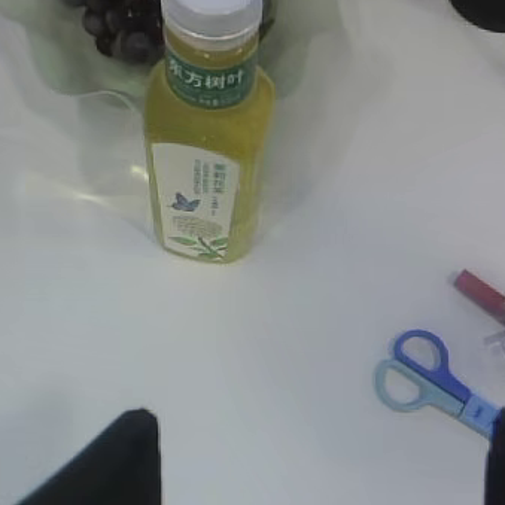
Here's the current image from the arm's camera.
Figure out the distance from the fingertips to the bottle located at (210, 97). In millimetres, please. approx. 236 mm
